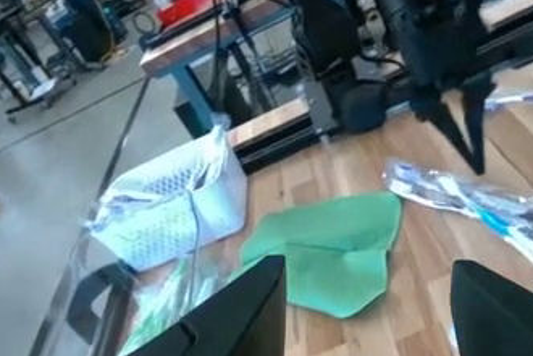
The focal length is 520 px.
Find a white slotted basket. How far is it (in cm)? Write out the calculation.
Position in the image: (151, 237)
Opposite edges: (100, 240), (243, 172)
Span in pixels = sqrt((243 - 100)**2 + (240 - 172)**2) = 158 px
Physical span ~ 20.5 cm
Depth = focal length * physical span / span in pixels = 520 * 20.5 / 158 = 67.5 cm
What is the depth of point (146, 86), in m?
4.348
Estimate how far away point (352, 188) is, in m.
0.660
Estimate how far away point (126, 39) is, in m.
5.448
